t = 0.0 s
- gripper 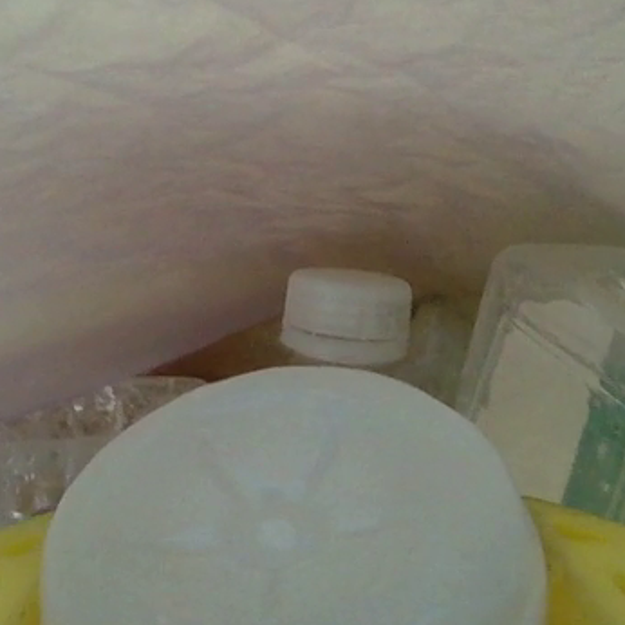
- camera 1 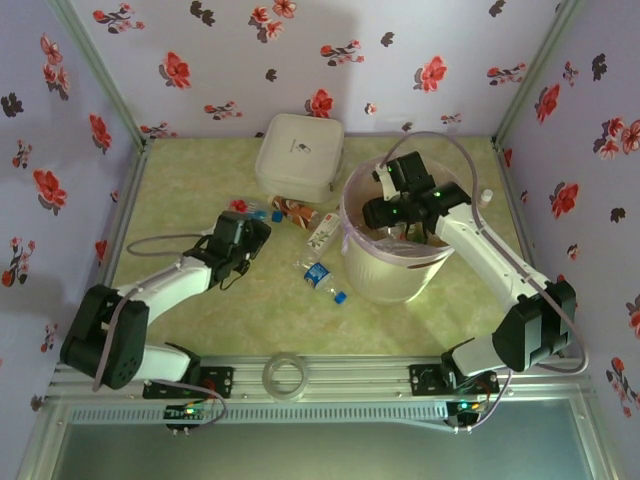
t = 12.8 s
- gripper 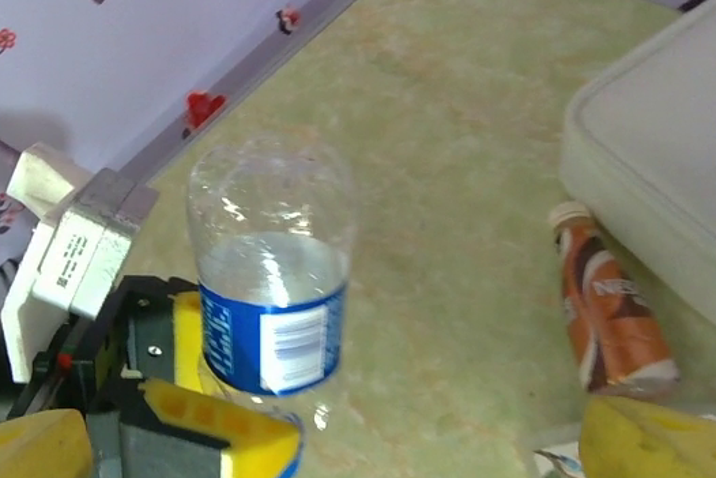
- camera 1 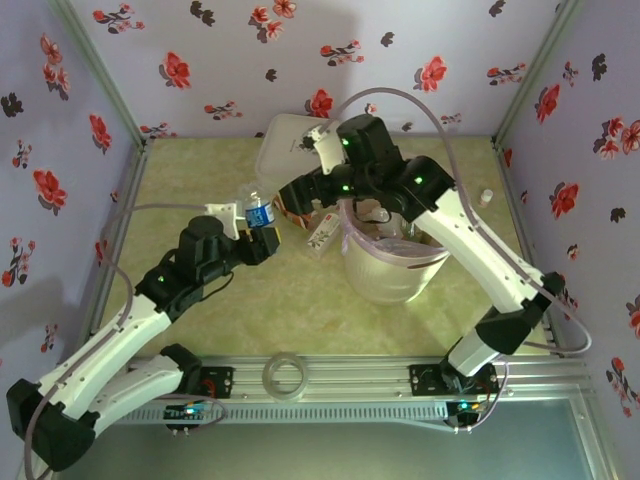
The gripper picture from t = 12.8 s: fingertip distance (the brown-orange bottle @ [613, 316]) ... 34.1 cm
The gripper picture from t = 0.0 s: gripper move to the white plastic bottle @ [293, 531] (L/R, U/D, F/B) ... 0.1 cm left, then 1.7 cm up, then 1.6 cm back
